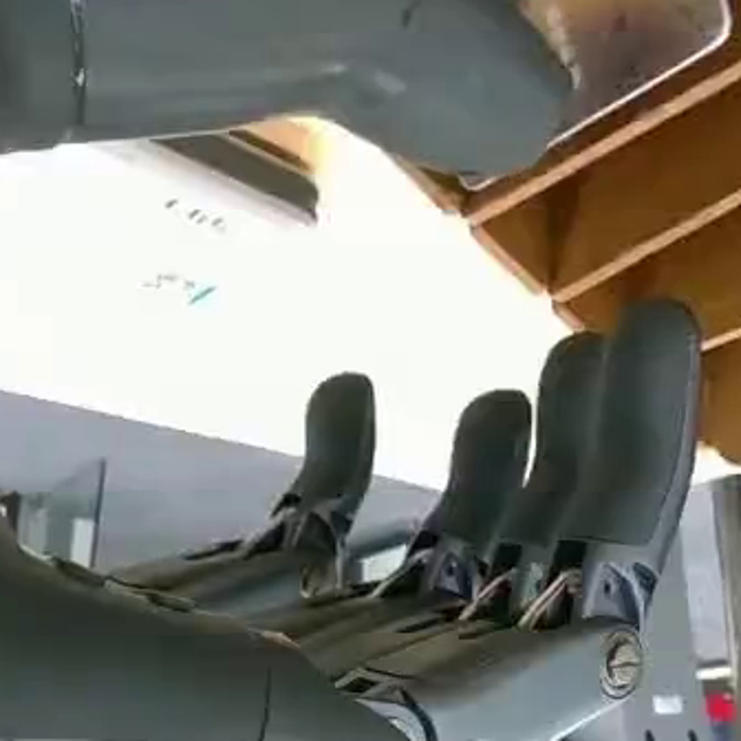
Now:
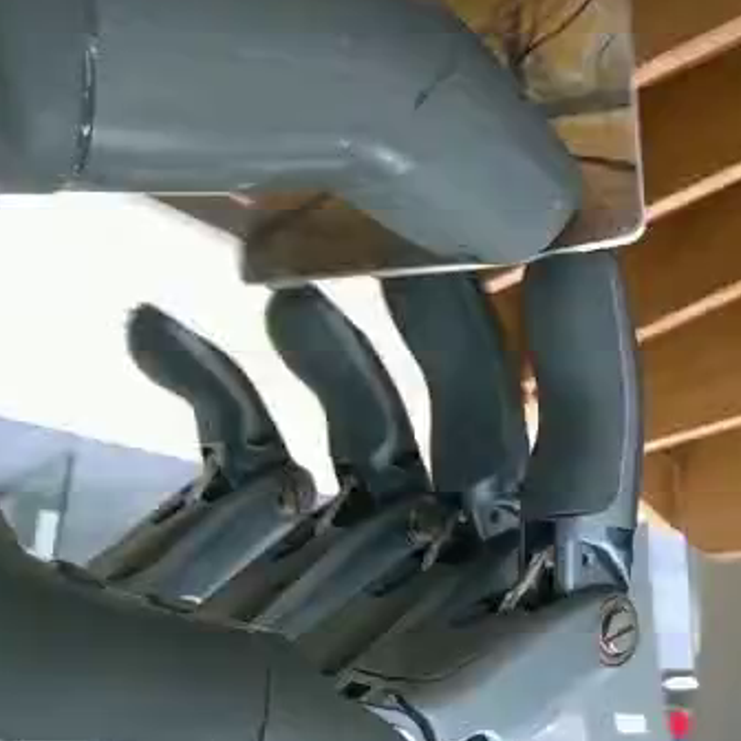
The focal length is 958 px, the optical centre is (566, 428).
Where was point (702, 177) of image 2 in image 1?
[737, 57]
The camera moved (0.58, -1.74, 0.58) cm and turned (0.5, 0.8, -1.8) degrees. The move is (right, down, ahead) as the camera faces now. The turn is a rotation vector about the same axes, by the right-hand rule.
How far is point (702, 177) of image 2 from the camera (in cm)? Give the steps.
Same point in image 1: (737, 57)
Lens distortion: small
Without the rotation = (737, 57) rotated by (-0.5, -0.8, 1.8) degrees = (734, 73)
Disparity in y = 73 − 177 = -104 px
Pixels from centre = 73 − 428 = -355 px
Depth = (focal length × move down − pixels from centre × move ahead) ÷ disparity = (958 × (-1.74) − (-355) × 0.58) ÷ (-104) = (-1666.92 − (-205.9)) ÷ (-104) = -1461.02 ÷ (-104) = 14.0 cm
